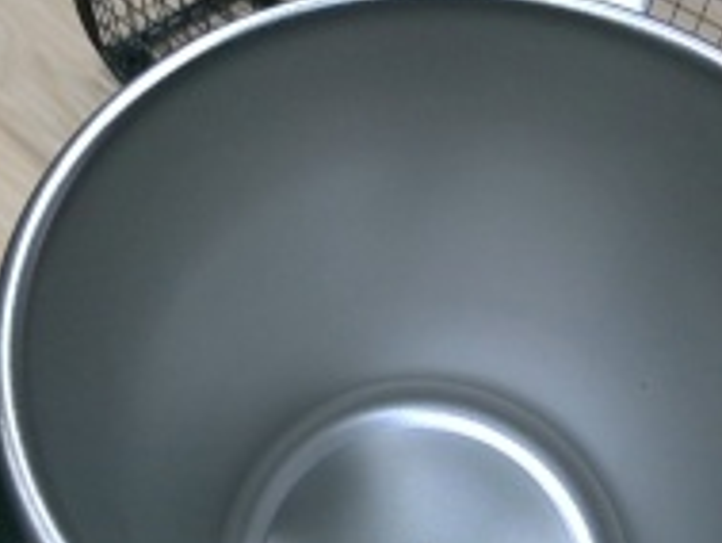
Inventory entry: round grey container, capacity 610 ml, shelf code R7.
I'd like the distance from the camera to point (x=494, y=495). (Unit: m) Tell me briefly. Estimated at 0.103 m.
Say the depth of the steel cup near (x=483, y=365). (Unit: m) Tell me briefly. Around 0.107 m.
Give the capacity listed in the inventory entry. 610 ml
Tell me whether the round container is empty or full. The part of it in view looks empty.
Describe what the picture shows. A close, slightly blurry view into a round grey container with a shiny rim, with dark mesh and a pale wood-like surface partly visible behind it.
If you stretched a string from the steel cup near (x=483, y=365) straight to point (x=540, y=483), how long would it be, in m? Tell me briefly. Close to 0.016 m.
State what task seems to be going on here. The camera seems to be held over a round container to look inside it, but no further task is clear.
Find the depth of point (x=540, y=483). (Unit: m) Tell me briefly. Close to 0.104 m.
